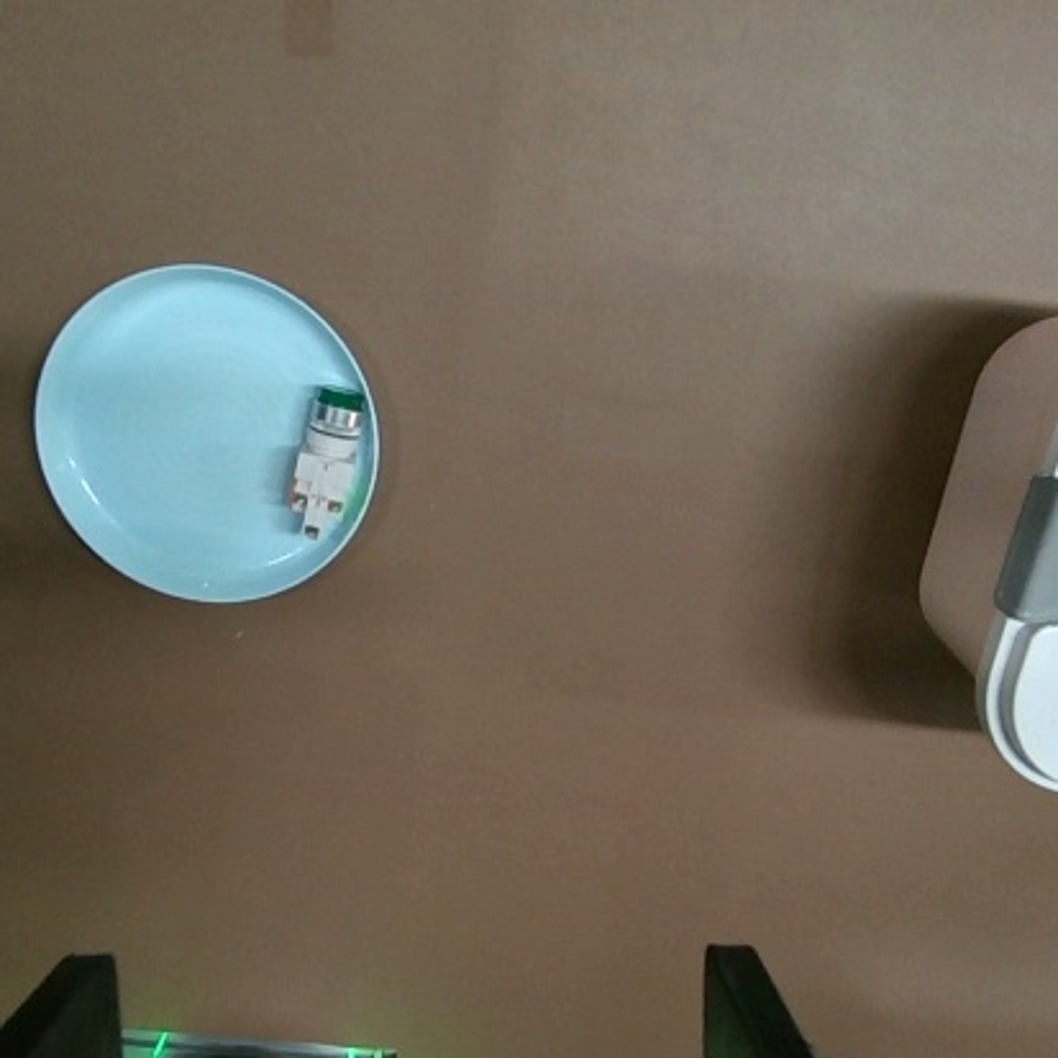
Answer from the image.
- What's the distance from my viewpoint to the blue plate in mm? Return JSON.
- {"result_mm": 538}
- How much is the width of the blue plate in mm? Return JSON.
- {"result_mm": 185}
